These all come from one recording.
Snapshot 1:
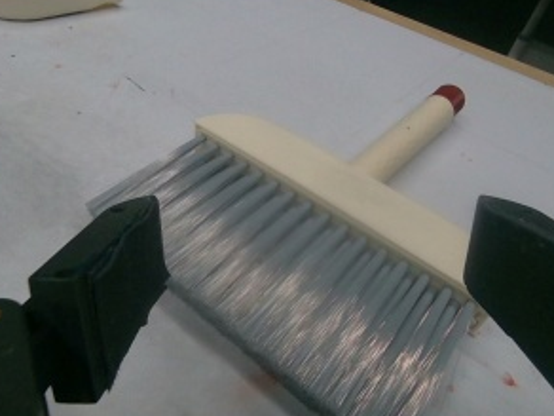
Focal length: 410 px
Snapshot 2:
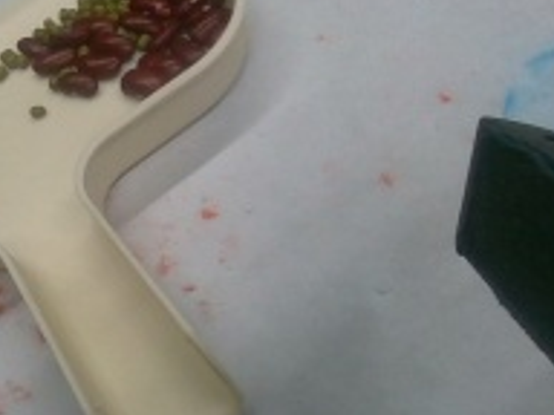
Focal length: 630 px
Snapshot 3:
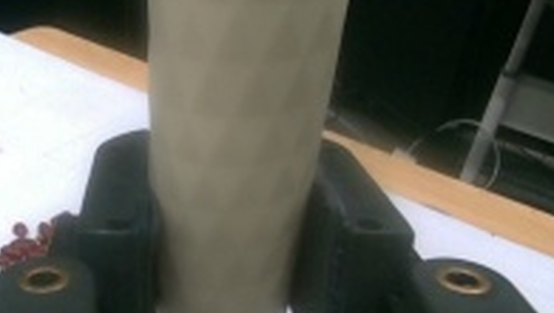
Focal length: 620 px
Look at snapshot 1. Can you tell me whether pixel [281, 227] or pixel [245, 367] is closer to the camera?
pixel [245, 367]
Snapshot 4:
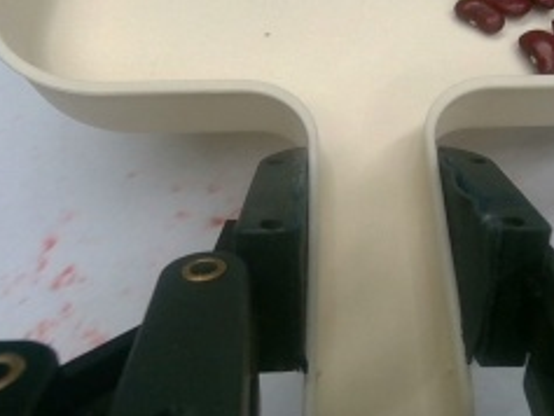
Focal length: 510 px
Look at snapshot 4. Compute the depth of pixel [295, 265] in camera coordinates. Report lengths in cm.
6.5
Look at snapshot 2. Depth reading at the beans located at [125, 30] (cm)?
20.0
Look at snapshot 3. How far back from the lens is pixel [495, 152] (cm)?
172.4
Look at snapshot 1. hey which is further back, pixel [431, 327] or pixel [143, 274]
pixel [431, 327]
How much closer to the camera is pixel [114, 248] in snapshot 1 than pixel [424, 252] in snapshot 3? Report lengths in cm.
38.7
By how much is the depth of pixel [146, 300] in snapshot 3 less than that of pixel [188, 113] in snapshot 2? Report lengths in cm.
9.8
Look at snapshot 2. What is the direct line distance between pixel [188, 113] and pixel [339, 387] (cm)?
8.5
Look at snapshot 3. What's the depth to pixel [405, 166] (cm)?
60.4
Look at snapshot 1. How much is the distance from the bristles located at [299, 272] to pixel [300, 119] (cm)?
13.6
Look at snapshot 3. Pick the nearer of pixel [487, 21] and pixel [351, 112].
pixel [487, 21]
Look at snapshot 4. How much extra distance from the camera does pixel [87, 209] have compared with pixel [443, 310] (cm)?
8.9
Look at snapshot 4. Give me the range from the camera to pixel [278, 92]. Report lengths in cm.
9.8
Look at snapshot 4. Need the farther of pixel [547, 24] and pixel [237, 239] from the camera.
pixel [547, 24]
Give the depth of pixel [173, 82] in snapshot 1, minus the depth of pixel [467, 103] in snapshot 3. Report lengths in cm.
-154.0
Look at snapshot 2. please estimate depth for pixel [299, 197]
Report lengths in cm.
16.4
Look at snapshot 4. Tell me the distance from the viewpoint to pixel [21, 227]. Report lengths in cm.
17.8
